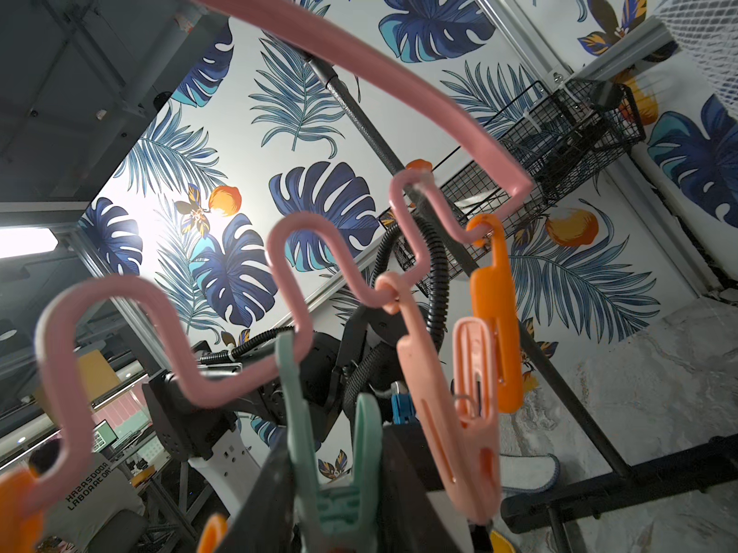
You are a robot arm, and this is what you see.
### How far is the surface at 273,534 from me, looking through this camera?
Approx. 6.0 centimetres.

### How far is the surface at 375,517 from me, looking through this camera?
Approx. 7.5 centimetres.

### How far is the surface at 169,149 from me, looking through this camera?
Approx. 67.4 centimetres.

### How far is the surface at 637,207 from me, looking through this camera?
Approx. 57.5 centimetres.

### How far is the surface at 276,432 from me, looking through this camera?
Approx. 79.5 centimetres.

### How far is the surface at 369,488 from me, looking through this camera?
Approx. 7.7 centimetres.

